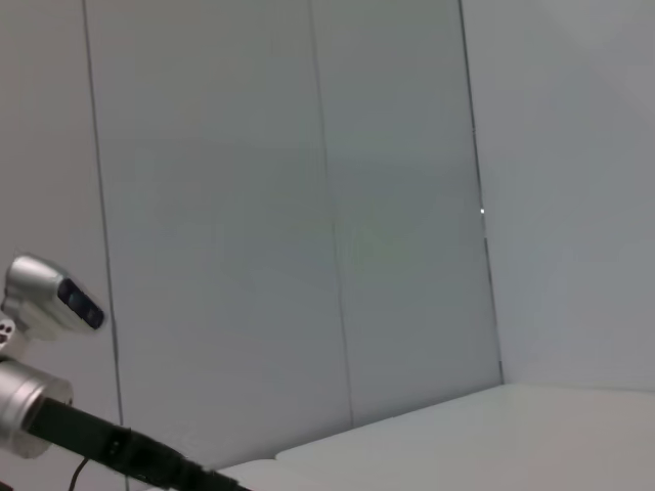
[request] the depth at point (129, 356) (mm)? No need to be exact. Spell it out.
[reply] Eight hundred thirty-five millimetres
[request] Quick one: depth of point (188, 196) (mm)? No need to be exact. Spell it out.
[reply] Nine hundred eleven millimetres
[request] How far off is point (181, 122) from whoever took this picture (mm)? No need to be exact. Spell it out.
[reply] Nine hundred sixteen millimetres
[request] Point (596, 320) is how far from the camera (mm)? No need to be exact. Spell it out.
[reply] One thousand one hundred fourteen millimetres
[request] Depth comparison between point (151, 48) and point (412, 252): which is farther?
[reply] Point (412, 252)
[request] How much distance separates the camera from point (389, 83) (mm)? No need to be exact. Spell it out.
[reply] One thousand one hundred eighty-one millimetres
